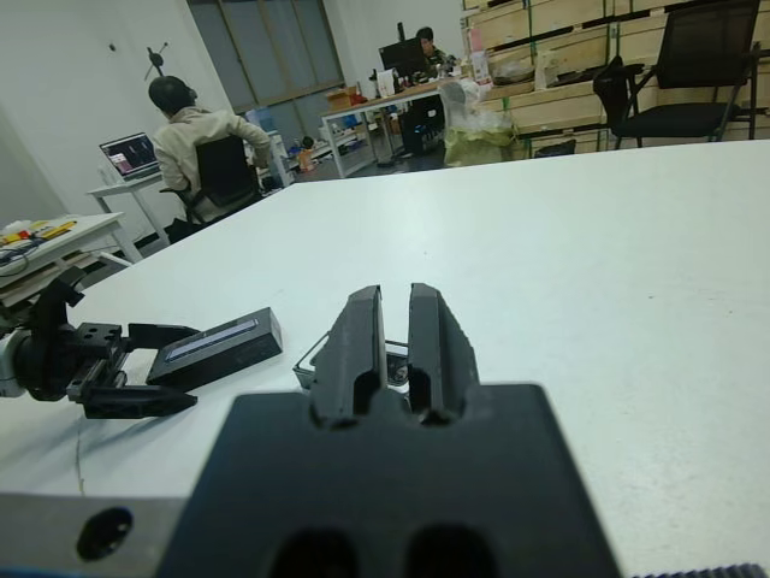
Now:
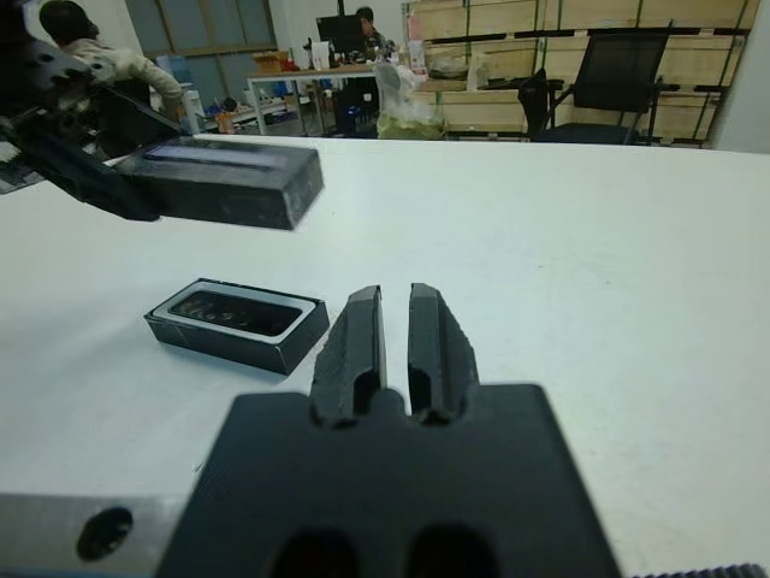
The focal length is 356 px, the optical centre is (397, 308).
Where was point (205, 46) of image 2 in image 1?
[283, 93]
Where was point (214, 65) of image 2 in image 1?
[292, 109]
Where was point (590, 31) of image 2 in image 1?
[667, 8]
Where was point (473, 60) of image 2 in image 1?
[539, 59]
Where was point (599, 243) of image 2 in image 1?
[713, 266]
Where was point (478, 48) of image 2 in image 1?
[543, 46]
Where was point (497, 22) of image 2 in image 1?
[562, 16]
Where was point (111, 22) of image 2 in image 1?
[204, 84]
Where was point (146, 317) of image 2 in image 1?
[292, 370]
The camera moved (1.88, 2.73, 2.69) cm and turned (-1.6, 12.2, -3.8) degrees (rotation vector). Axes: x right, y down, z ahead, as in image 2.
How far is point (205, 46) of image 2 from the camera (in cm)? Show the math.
Same point in image 1: (283, 93)
Lens distortion: small
Without the rotation = (283, 93) rotated by (1.6, -12.2, 3.8) degrees = (206, 47)
Disparity in x = 206 - 205 = 1 px, too small to triangulate
Depth: about 372.7 cm
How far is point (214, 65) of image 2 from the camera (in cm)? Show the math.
Same point in image 1: (292, 109)
Lens distortion: small
Without the rotation = (292, 109) rotated by (1.6, -12.2, 3.8) degrees = (216, 67)
Disparity in x = 216 - 214 = 2 px, too small to triangulate
Depth: about 385.9 cm
